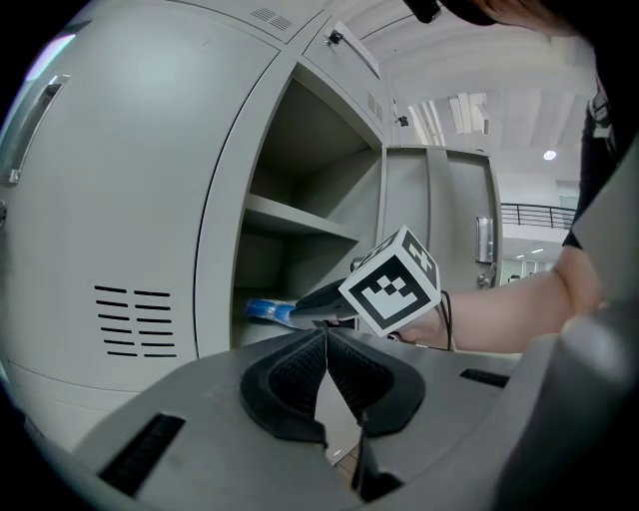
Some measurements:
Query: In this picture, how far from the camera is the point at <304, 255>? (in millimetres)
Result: 487 mm
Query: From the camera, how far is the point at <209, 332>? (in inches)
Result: 4.1 in
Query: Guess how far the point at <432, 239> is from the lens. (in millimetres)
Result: 244 mm
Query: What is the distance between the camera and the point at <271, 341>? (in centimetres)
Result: 7.9 cm
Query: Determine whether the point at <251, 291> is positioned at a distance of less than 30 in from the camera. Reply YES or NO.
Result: YES
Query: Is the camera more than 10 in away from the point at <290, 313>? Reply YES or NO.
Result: NO
